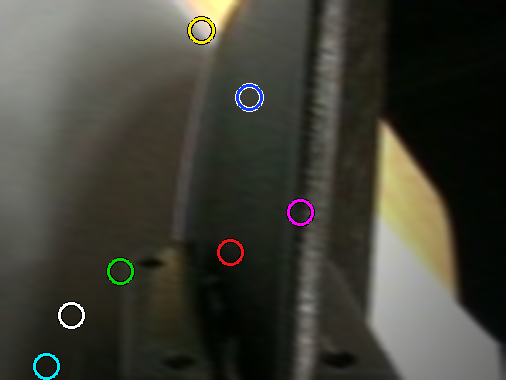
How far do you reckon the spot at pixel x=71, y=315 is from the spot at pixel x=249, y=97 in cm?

6.9 centimeters

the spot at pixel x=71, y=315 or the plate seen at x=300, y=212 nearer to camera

the plate seen at x=300, y=212

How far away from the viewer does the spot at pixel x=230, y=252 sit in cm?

10.1 centimeters

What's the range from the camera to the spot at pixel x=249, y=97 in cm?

10.4 centimeters

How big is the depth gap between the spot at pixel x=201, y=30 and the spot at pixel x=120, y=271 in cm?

6.5 centimeters

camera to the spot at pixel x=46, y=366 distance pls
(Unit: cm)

14.2 centimeters

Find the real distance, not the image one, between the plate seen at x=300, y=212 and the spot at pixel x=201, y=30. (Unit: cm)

16.3 centimeters

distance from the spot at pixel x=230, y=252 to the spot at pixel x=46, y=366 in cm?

6.0 centimeters

